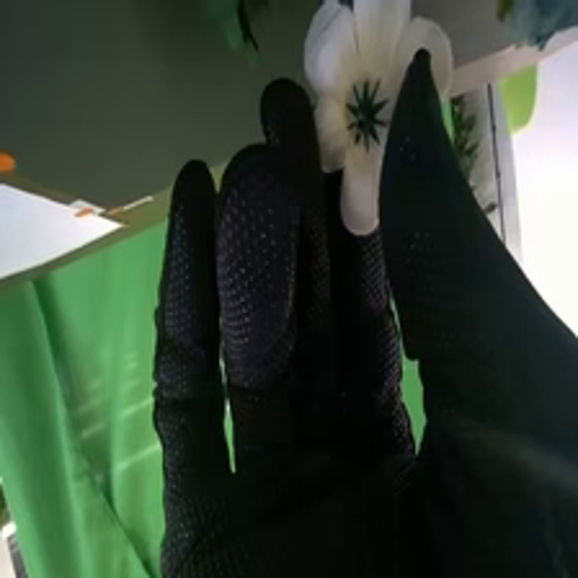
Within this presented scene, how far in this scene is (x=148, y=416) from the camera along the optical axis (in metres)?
1.17

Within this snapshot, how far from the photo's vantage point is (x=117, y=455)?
1.16 metres
